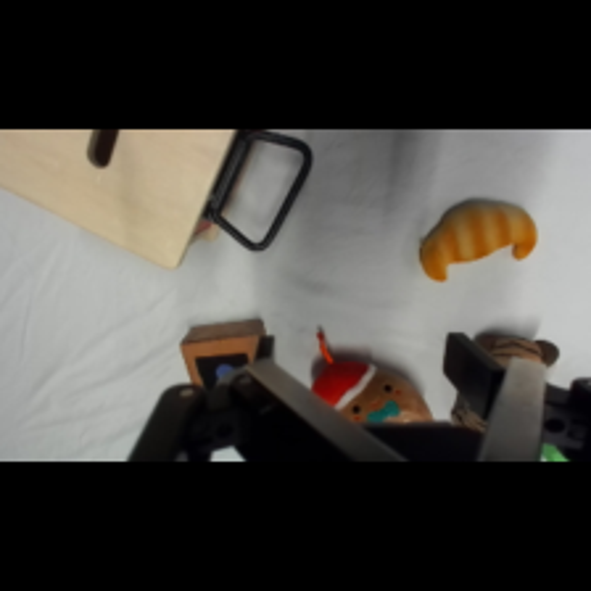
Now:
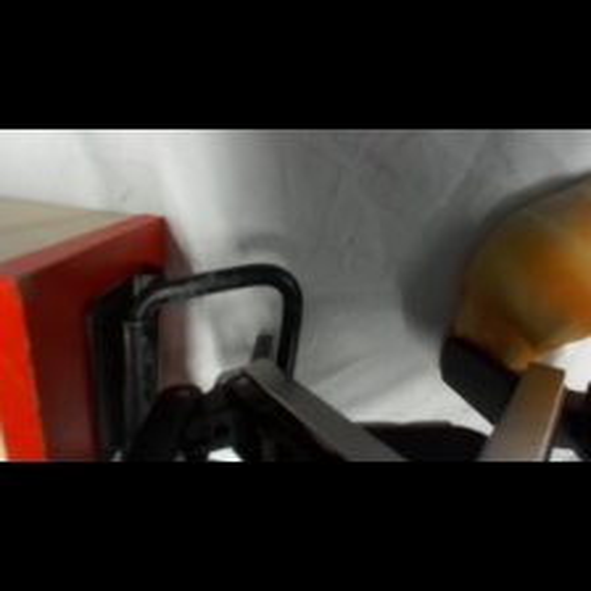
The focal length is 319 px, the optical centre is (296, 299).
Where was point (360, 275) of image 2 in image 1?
[433, 215]
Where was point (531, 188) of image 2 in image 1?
[509, 199]
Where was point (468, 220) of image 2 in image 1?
[483, 204]
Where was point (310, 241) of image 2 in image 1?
[419, 194]
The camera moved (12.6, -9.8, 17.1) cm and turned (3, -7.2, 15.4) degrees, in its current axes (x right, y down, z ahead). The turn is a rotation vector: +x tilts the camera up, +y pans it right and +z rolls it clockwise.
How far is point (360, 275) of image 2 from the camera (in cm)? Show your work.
Same point in image 1: (433, 215)
Lens distortion: small
Without the rotation = (433, 215) rotated by (-3, 7.2, -15.4) degrees = (453, 188)
Parallax in x = 453 - 360 = 93 px
Pixels from centre = 453 - 296 = 157 px
Depth = (focal length * move right - pixels from centre * move ahead) / parallax = (319 * 12.6 - 157 * 17.1) / 93 = (4019.4 - 2684.7) / 93 = 1334.7 / 93 = 14.4 cm
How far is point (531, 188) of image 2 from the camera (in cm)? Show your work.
Same point in image 1: (509, 199)
Lens distortion: small
Without the rotation = (509, 199) rotated by (-3, 7.2, -15.4) degrees = (531, 147)
Parallax in y = 147 - 188 = -41 px
Pixels from centre = 147 - 299 = -152 px
Depth = (focal length * move down - pixels from centre * move ahead) / parallax = (319 * (-9.8) - (-152) * 17.1) / (-41) = (-3126.2 - (-2599.2)) / (-41) = -527 / (-41) = 12.9 cm
